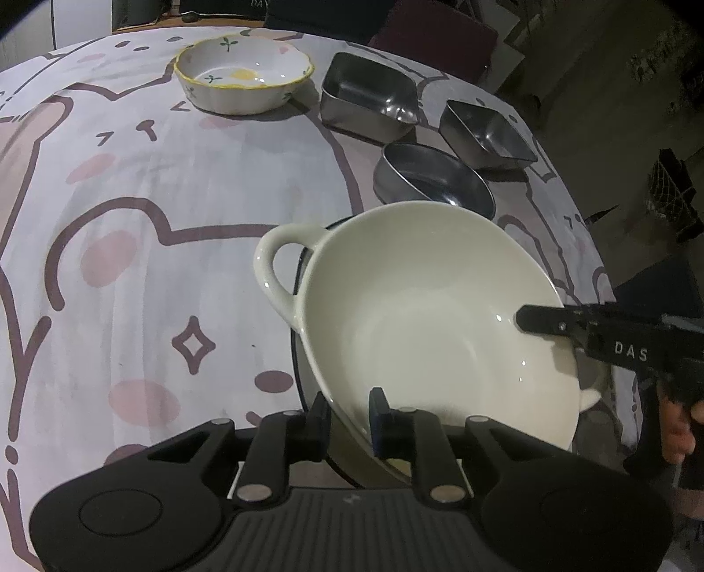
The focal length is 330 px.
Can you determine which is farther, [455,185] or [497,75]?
[497,75]

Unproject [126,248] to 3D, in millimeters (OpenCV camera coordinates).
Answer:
(-162, -53, 193)

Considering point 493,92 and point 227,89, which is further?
point 493,92

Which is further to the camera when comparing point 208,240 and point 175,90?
point 175,90

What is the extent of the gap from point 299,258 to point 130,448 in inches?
6.94

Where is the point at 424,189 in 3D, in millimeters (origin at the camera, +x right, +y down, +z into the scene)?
(72, -130, 302)

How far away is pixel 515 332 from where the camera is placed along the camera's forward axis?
216 millimetres

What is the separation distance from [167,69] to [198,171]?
210 mm

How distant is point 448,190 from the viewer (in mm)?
308

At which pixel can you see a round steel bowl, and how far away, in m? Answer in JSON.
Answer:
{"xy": [434, 182], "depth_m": 0.303}

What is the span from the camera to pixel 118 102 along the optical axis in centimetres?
22.8

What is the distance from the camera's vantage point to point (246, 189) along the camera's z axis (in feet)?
0.799

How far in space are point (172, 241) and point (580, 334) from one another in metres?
0.278

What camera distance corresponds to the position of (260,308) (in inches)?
8.50

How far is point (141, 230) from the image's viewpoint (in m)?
0.201

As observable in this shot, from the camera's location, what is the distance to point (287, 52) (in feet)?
0.944

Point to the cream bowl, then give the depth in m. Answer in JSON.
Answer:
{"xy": [422, 317], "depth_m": 0.212}

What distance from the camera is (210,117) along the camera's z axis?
0.258m

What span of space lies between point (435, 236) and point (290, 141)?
0.180 meters
